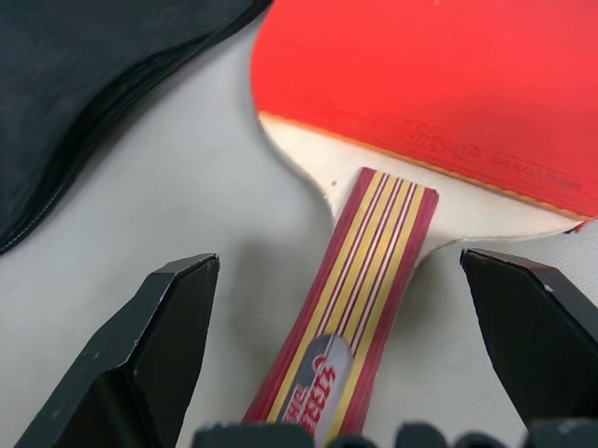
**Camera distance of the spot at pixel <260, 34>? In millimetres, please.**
156

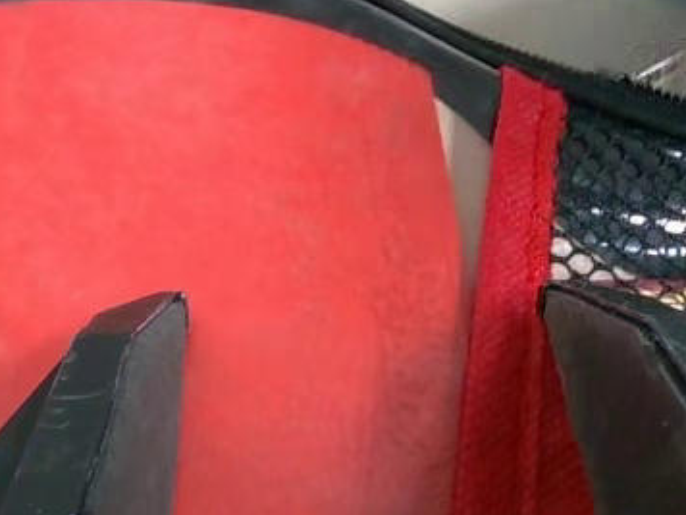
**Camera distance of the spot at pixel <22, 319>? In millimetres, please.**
104

